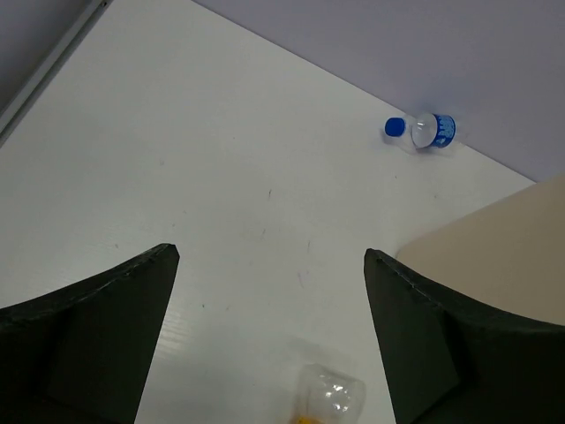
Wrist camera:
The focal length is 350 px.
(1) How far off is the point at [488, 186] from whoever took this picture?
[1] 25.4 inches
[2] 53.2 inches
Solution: [1] 25.4 inches
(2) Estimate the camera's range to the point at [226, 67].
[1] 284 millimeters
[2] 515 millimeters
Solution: [2] 515 millimeters
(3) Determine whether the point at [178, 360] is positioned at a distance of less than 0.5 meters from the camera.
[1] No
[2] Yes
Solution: [2] Yes
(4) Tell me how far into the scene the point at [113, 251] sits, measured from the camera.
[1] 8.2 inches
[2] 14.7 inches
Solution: [2] 14.7 inches
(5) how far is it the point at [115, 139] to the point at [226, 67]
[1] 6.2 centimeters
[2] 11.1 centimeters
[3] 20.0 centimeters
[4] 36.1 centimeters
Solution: [3] 20.0 centimeters
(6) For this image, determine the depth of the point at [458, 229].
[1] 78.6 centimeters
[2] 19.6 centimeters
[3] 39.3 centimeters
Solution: [3] 39.3 centimeters
